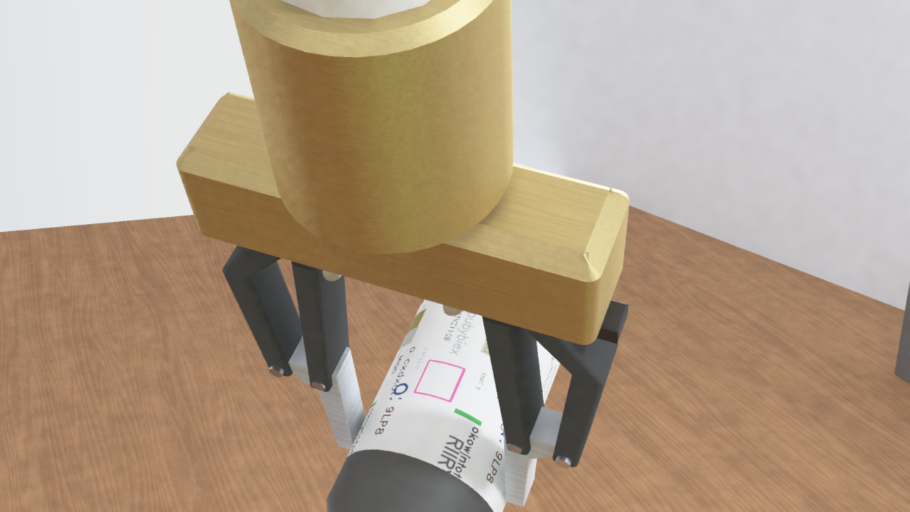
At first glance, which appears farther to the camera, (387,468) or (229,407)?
(229,407)

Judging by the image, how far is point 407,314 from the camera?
10.825ft

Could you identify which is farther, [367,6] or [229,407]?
[229,407]

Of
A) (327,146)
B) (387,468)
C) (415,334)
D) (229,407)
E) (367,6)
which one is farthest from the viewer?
(229,407)

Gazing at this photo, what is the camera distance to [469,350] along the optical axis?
39.9cm

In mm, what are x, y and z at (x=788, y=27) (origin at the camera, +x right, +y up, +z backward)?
(1002, 686, -3563)

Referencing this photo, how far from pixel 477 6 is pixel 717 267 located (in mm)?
3576

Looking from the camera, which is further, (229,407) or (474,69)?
(229,407)

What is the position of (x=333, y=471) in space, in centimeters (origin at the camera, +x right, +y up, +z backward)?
(-25.7, -45.4, -250.6)

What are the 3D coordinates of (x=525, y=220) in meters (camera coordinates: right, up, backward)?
(0.016, 0.008, -0.274)

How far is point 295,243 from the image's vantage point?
0.30 m

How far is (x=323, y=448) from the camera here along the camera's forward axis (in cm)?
259.5

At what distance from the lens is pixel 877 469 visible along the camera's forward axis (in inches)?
100.97

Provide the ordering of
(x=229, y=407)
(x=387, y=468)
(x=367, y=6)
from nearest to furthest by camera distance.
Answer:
(x=367, y=6), (x=387, y=468), (x=229, y=407)

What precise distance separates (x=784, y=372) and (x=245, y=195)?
9.418ft

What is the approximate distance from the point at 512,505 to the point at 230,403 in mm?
763

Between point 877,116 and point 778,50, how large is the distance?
0.40 m

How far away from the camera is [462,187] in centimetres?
25.7

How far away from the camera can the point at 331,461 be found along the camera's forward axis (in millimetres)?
2541

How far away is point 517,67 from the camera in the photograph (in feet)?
15.30

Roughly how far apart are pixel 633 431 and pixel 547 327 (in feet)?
8.11

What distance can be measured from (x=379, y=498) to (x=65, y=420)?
2.49m

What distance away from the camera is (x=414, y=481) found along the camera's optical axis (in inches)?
14.58
